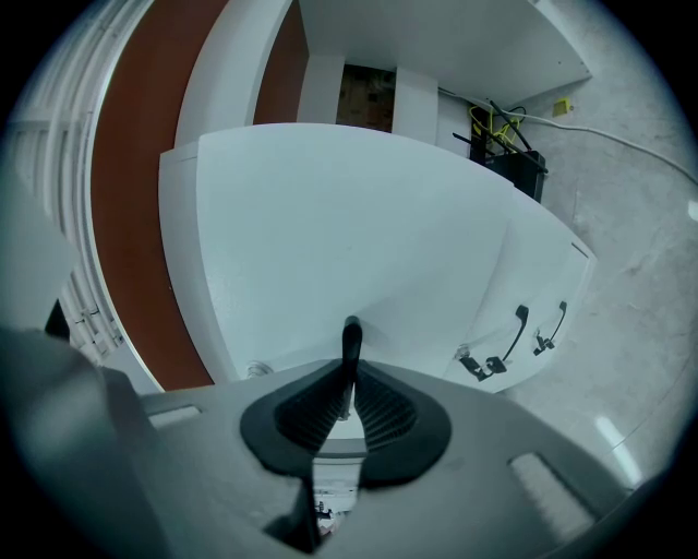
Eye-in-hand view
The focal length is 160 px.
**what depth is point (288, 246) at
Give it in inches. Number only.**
4.0

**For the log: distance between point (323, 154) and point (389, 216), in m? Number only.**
0.055

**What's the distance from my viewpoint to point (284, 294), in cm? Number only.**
11.1

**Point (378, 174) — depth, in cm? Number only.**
8.8

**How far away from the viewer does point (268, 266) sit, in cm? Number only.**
10.6

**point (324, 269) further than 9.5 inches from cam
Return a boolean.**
False

